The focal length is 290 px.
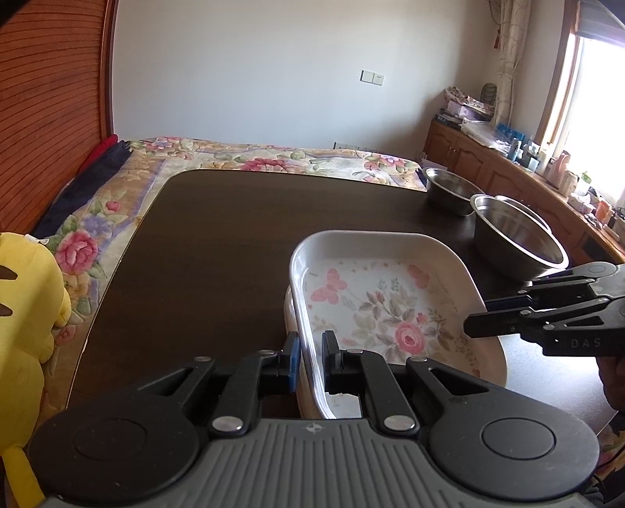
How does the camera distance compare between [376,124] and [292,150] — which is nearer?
[292,150]

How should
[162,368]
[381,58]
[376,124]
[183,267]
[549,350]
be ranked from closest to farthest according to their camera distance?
1. [549,350]
2. [162,368]
3. [183,267]
4. [381,58]
5. [376,124]

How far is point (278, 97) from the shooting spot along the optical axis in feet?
5.677

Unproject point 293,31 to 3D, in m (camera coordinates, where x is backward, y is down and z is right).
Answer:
(-1.416, -1.580, -0.149)

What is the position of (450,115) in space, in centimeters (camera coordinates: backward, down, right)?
(-179.9, -118.7, 100.7)

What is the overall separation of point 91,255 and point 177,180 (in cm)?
35.1

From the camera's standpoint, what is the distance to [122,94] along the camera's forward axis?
1421 millimetres

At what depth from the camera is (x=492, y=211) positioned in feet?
1.289

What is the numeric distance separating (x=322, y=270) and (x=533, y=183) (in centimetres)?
158.2

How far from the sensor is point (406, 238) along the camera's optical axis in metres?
0.222

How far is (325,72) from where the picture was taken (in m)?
1.657

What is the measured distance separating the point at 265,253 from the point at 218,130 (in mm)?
1919

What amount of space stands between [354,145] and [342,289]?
2134 millimetres

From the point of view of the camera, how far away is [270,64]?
5.114 ft

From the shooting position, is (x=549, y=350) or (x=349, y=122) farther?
(x=349, y=122)

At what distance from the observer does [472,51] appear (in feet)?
5.125

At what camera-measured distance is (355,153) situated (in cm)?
135.2

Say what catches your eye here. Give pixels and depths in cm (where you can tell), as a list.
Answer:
- flowered bedspread (274, 156): 119.9 cm
- small steel bowl (449, 188)
- dark table (215, 254): 26.9 cm
- white floral plate (391, 313): 18.7 cm
- large steel bowl (516, 238)
- yellow plush toy (27, 305)
